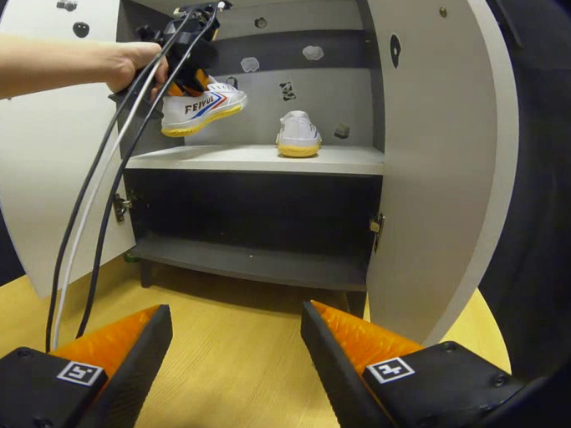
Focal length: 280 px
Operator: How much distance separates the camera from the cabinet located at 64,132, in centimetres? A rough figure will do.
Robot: Somewhere near 29cm.
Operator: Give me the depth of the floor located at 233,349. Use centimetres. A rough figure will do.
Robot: Close to 40cm.
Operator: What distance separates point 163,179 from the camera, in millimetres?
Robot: 590mm from the camera.
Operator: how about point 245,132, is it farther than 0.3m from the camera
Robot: yes
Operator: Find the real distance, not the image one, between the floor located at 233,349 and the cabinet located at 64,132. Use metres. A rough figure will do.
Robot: Somewhere around 0.50m.
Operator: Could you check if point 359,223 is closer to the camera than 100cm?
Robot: yes
